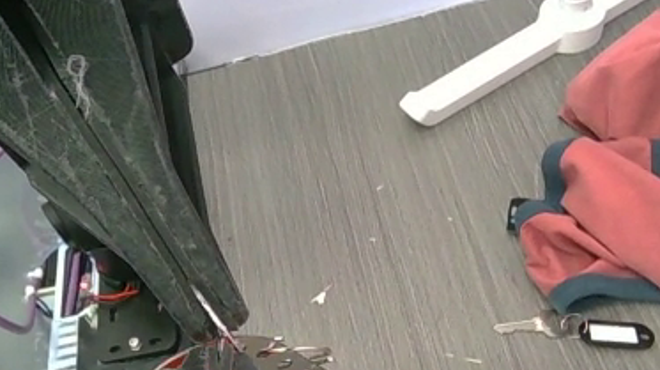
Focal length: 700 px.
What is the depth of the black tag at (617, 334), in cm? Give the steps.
True span ≈ 4.9 cm
Endpoints: (579, 332), (653, 337)
Span in pixels = √((653 − 579)² + (337 − 332)²) = 74 px
Distance = focal length × true span ÷ span in pixels = 700 × 4.9 ÷ 74 = 46.4 cm
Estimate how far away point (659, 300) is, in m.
0.484
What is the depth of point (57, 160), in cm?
14.2
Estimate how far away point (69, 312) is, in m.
0.618
